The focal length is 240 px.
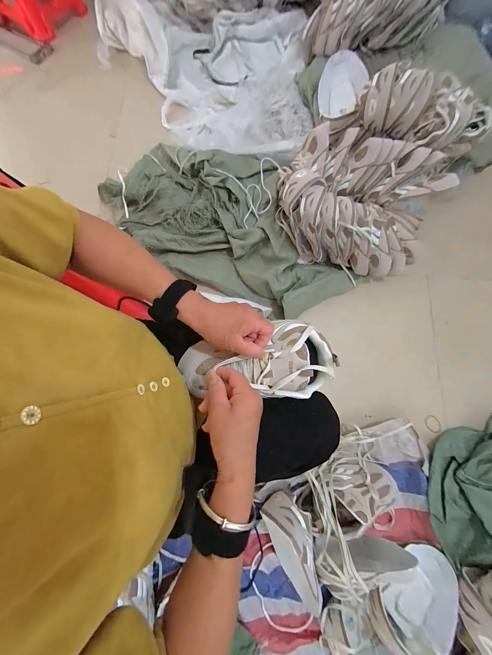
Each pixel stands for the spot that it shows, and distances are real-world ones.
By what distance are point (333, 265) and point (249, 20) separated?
1.154 meters

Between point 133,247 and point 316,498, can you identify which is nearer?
point 133,247

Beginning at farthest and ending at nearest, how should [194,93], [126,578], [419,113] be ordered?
[194,93] → [419,113] → [126,578]

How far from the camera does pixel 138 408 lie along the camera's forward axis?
25.3cm

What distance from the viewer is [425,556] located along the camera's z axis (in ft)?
2.112

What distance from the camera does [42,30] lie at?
3.240ft

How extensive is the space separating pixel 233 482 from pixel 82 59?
5.355 ft

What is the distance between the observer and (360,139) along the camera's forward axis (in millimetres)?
771

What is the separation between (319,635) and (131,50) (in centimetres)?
206.2

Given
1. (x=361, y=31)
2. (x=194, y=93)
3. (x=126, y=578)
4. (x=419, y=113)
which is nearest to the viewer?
(x=126, y=578)

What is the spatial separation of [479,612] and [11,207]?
1.103 meters

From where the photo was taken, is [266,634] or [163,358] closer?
[163,358]

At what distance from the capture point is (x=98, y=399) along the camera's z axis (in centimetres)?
21.0

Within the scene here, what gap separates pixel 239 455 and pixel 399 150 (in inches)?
36.01

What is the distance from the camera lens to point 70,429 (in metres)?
0.179

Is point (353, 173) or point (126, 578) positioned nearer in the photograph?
point (126, 578)

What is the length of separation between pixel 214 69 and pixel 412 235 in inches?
43.36

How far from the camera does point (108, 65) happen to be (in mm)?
1021

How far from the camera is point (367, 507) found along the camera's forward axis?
568 mm

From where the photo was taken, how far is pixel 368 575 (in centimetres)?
50.6

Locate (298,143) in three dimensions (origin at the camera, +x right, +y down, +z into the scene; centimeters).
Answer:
(18.6, -65.0, 85.1)

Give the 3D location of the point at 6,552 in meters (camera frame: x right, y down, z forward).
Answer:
(-0.122, 0.115, 0.123)

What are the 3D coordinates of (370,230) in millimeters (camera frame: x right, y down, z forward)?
(373, -291, 721)
